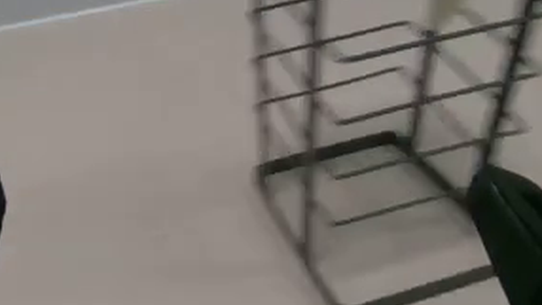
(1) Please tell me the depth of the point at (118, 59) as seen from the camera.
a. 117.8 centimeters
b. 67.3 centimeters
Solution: b.
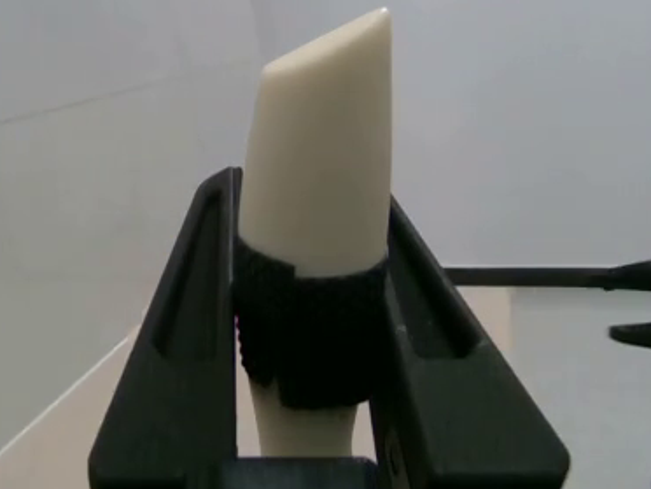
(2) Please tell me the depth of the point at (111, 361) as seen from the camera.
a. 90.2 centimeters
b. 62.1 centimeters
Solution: a.
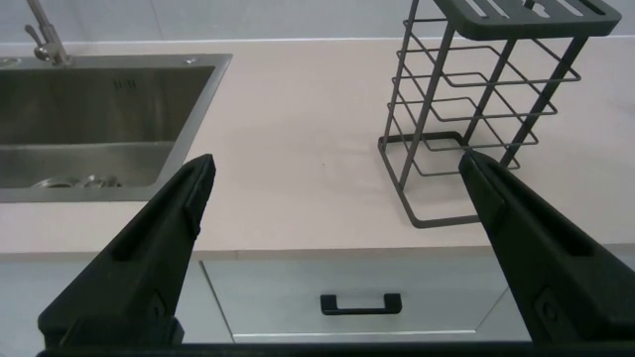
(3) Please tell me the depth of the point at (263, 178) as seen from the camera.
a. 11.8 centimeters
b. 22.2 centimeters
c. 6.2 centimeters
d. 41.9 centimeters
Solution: d.
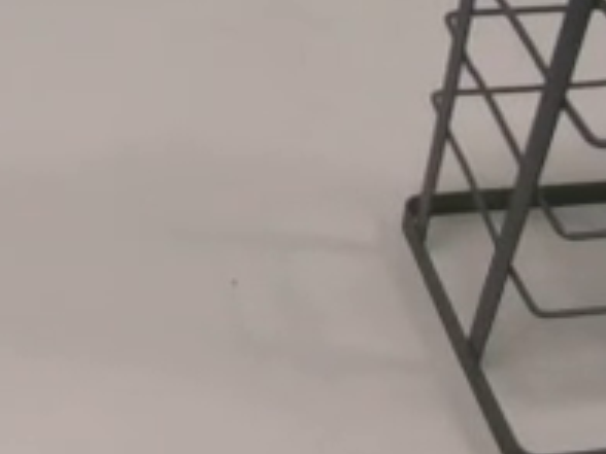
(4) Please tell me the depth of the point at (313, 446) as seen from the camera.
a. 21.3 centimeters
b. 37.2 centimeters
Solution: b.
